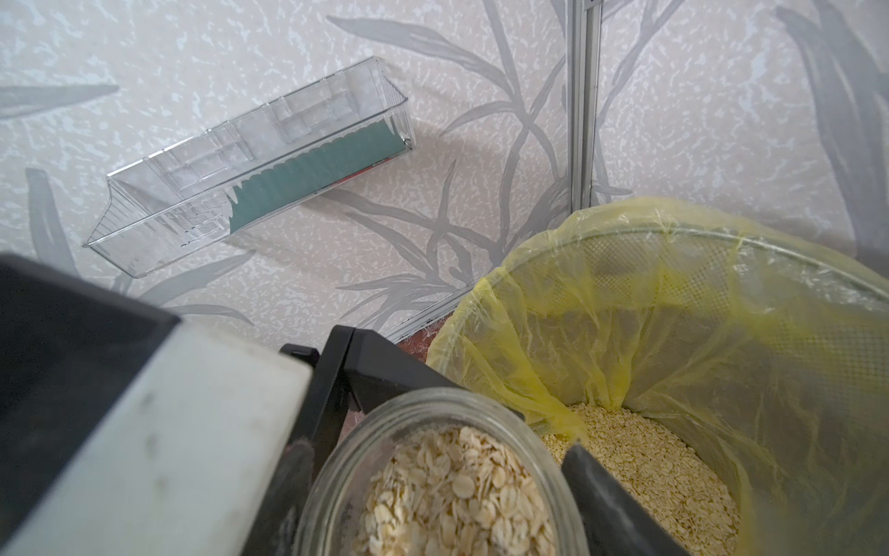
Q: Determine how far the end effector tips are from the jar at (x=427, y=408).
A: Approximately 0.5 in
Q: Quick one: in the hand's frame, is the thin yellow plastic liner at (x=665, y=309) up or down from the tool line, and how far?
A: Down by 2.1 in
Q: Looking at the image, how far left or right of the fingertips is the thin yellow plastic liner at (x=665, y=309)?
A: Right by 7.8 in
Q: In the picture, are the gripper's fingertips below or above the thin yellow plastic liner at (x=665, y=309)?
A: Below
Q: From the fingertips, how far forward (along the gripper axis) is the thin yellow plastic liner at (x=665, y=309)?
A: Approximately 6.7 in
